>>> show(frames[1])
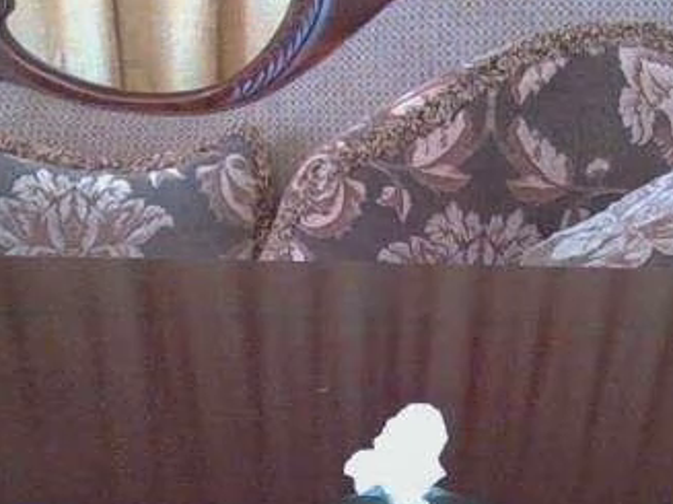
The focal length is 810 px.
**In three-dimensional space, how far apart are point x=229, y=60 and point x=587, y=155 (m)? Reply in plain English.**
As the crow flies, point x=229, y=60 to point x=587, y=155 is 1.10 m.

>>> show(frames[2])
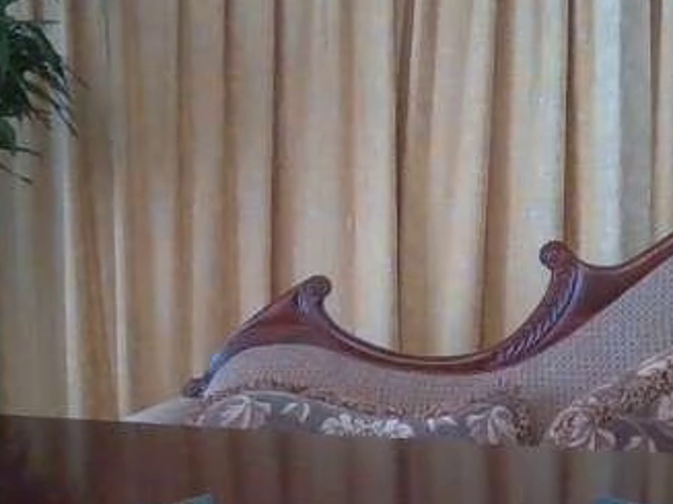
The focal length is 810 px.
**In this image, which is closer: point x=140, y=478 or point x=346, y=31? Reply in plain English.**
Between point x=140, y=478 and point x=346, y=31, the one closer to the camera is point x=140, y=478.

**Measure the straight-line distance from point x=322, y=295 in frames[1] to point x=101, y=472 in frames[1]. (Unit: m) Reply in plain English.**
Straight-line distance, point x=322, y=295 in frames[1] to point x=101, y=472 in frames[1]: 0.16 m.

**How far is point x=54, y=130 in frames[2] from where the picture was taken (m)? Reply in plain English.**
The range from the camera to point x=54, y=130 in frames[2] is 2.74 m.

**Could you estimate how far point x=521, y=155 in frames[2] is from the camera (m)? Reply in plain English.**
The camera depth at point x=521, y=155 in frames[2] is 2.31 m.

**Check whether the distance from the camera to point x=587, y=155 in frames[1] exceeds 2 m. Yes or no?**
No

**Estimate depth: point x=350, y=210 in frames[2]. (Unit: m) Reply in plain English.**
Point x=350, y=210 in frames[2] sits 2.47 m from the camera.

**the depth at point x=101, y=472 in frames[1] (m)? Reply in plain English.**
The camera sees point x=101, y=472 in frames[1] at a depth of 0.25 m.

